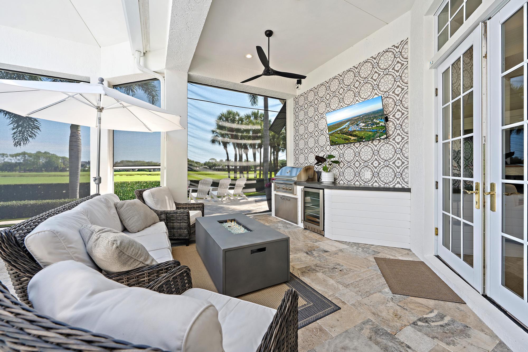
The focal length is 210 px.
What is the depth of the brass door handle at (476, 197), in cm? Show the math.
Edge pixels: (477, 181), (477, 208)
Real span ≈ 26.1 cm
Span in pixels = 208 - 181 = 27 px
Depth = focal length · real span / span in pixels = 210 · 26.1 / 27 = 203.0 cm
